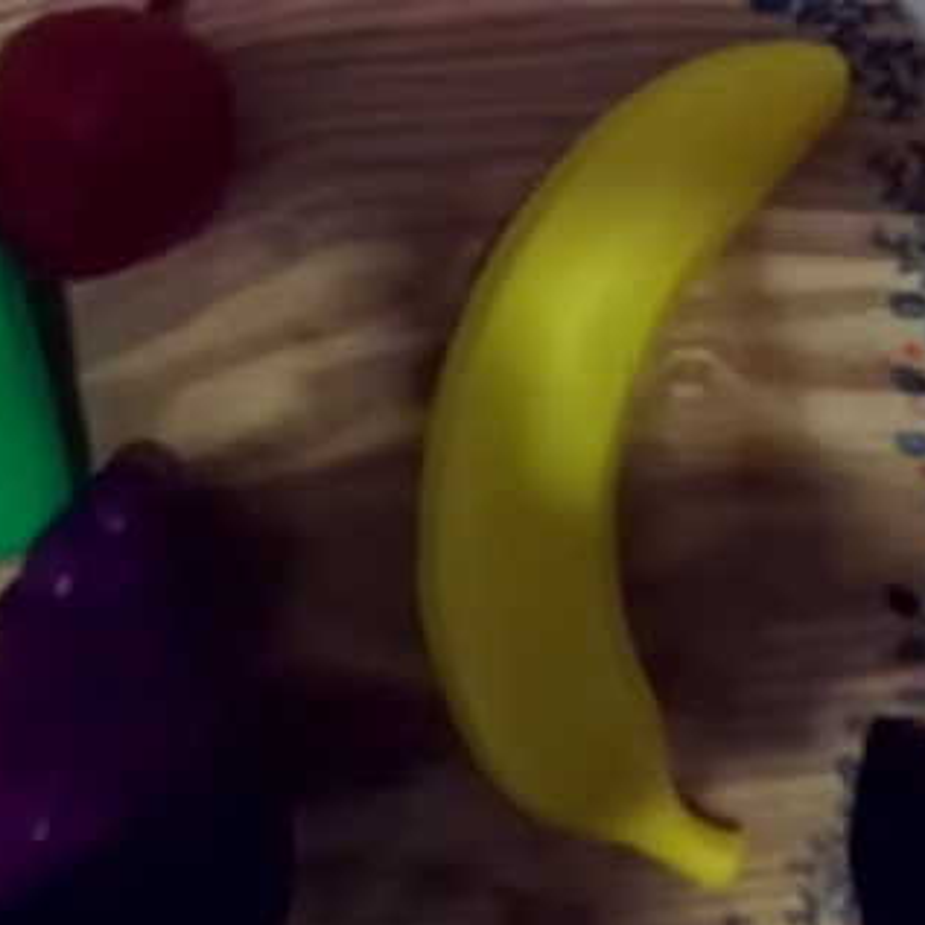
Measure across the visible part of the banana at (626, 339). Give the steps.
True size ~ 12.5 cm
Edge pixels: (560, 827), (663, 72)
Apparent size = sqrt((663 - 560)**2 + (827 - 72)**2) = 762 px
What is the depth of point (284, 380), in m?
0.199
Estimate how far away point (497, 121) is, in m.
0.192
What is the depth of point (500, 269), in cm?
16.8
